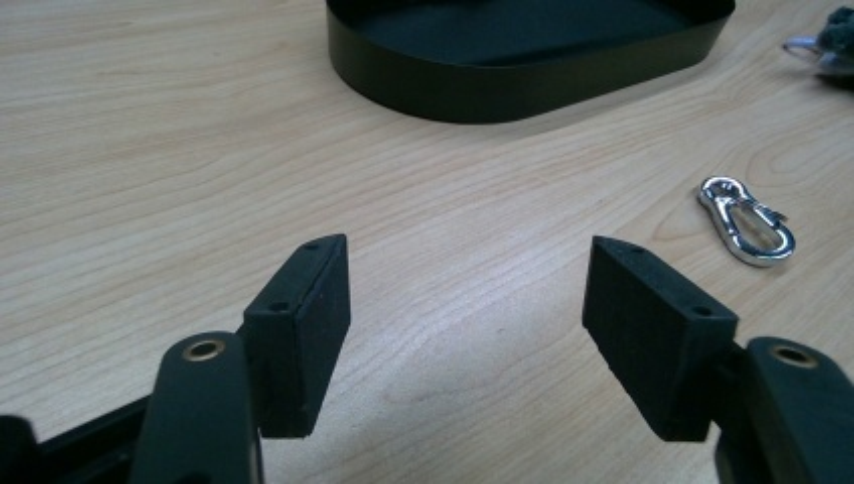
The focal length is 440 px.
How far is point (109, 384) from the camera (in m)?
0.124
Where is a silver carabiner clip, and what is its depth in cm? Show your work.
Location: (728, 200)
Endpoints: (700, 190), (786, 256)
Size in pixels = sqrt((786 - 700)^2 + (256 - 190)^2) = 108 px
Physical size ≈ 4.3 cm
Depth = focal length * physical size / size in pixels = 440 * 4.3 / 108 = 17.5 cm
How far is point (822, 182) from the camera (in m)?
0.218
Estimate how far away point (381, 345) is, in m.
0.140
